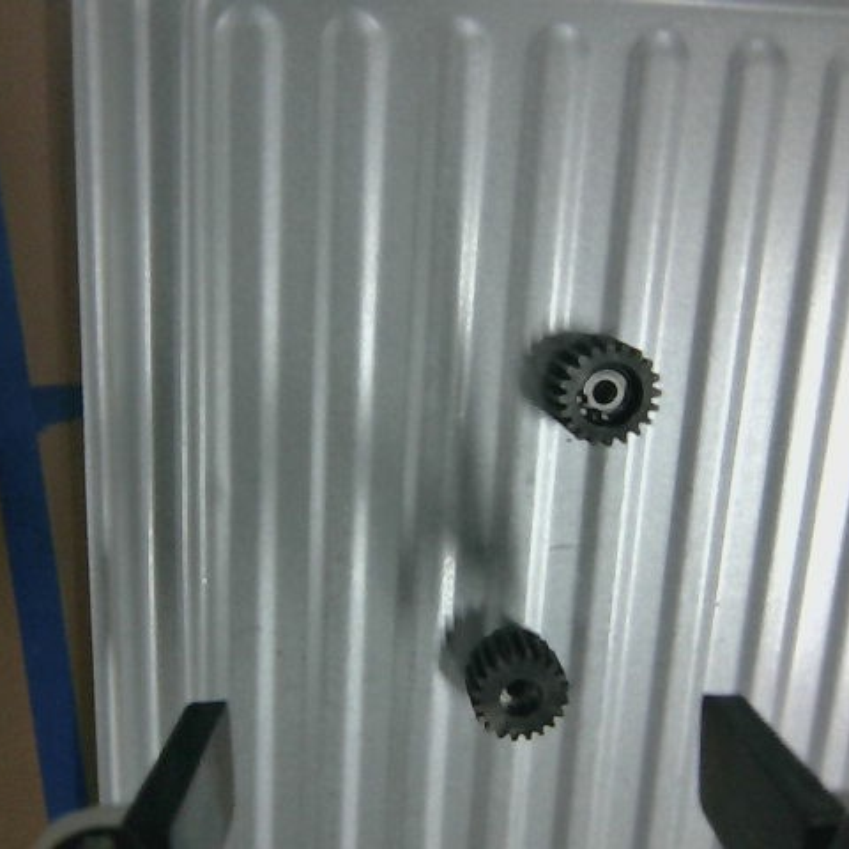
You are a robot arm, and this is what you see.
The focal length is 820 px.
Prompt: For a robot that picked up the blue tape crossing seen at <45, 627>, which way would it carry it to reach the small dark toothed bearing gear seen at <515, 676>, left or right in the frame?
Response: Right

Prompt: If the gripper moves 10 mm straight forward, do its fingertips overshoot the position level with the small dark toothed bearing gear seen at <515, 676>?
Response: No

